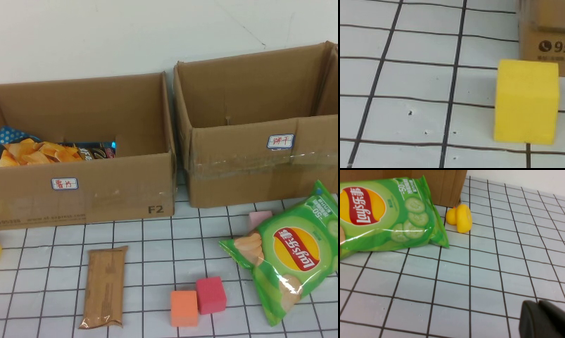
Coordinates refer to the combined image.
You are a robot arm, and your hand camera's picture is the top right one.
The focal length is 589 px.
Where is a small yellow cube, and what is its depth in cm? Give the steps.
Position in the image: (527, 100)
Opposite edges: (524, 142), (530, 61)
Span in the image = √((530 - 524)² + (142 - 61)²) = 81 px
True span ≈ 4.8 cm
Distance = focal length · true span / span in the image = 589 · 4.8 / 81 = 34.9 cm
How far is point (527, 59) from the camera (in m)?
0.390
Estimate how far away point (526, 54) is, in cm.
38.7
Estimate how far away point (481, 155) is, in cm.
33.8
